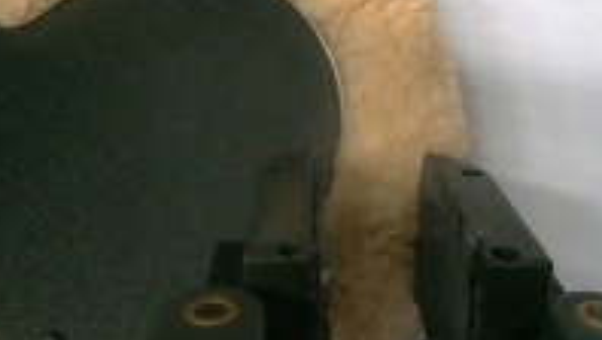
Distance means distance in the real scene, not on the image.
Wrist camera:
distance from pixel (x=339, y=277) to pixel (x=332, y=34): 5.5 cm.
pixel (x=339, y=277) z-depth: 10.3 cm.
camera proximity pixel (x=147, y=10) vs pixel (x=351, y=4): Pixel (x=351, y=4).
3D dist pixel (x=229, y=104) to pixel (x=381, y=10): 3.7 cm.
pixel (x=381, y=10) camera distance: 13.2 cm.
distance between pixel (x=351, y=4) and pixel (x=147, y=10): 5.6 cm.
